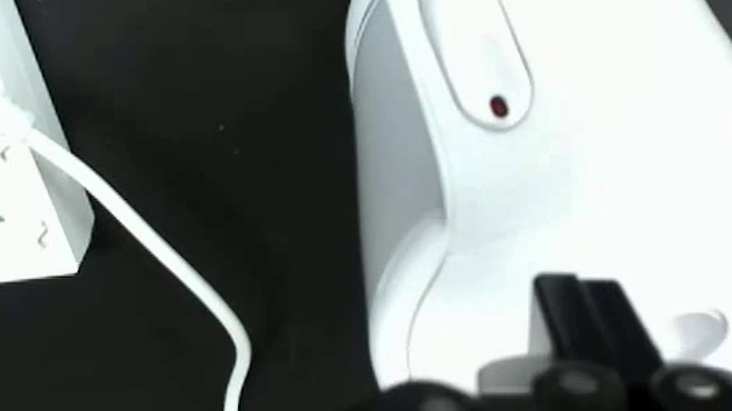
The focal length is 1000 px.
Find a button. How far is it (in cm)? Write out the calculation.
Position in the image: (467, 23)
Edge pixels: (438, 58), (511, 28)
Apparent span = sqrt((511 - 438)**2 + (58 - 28)**2) = 79 px
Actual span ~ 1.8 cm
Distance = focal length * actual span / apparent span = 1000 * 1.8 / 79 = 22.8 cm
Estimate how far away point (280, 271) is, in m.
0.46
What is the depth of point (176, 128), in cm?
41.4
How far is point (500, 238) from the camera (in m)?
0.21
